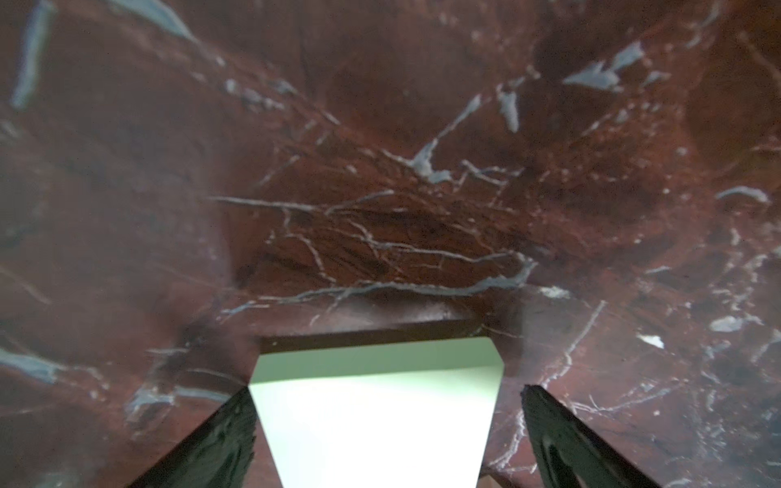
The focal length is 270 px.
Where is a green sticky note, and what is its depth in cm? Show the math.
Position in the image: (375, 415)
Endpoints: (263, 428), (493, 411)
Apparent size = sqrt((493 - 263)^2 + (428 - 411)^2) = 231 px
Real size ≈ 7.6 cm
Depth = focal length * real size / apparent size = 270 * 7.6 / 231 = 8.9 cm
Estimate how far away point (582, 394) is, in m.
0.111
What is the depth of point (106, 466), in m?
0.106
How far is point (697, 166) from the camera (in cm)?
7.3
